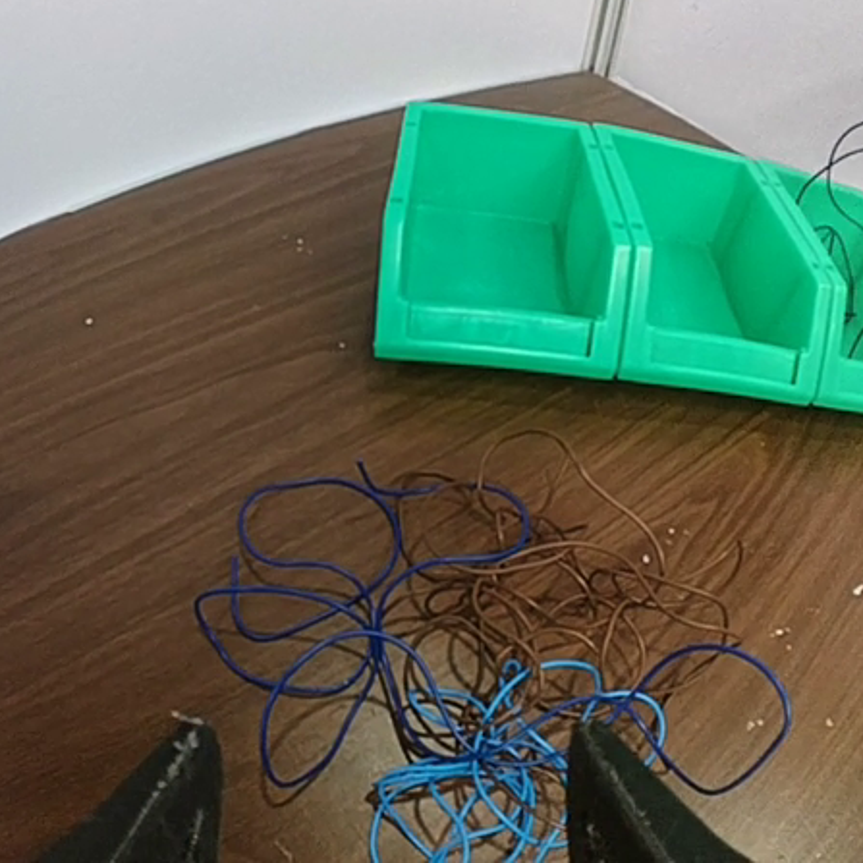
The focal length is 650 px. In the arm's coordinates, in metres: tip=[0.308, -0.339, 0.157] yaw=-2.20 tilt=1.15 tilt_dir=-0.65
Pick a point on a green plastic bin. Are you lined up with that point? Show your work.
Green plastic bin: at (506, 263)
Going straight down, the gripper lands at: (376, 831)
Error right in the picture ≈ 0.077 m
Error up in the picture ≈ 0.316 m
Picture right, in the arm's axes = (cos(yaw), sin(yaw)) = (cos(-2.20), sin(-2.20)) = (-0.589, -0.808)
Picture up, in the arm's axes = (-sin(yaw), cos(yaw)) = (0.808, -0.589)
Move = error right · picture right + error up · picture up = 0.077 · (-0.589, -0.808) + 0.316 · (0.808, -0.589) = (0.210, -0.248) m
Target = tip + move = (0.308, -0.339) + (0.210, -0.248) = (0.518, -0.587) m
Distance to move = √(0.210² + (-0.248)²) = 0.325 m
Lined up (within 0.02 m)? 0.325 ≥ 0.02, so no
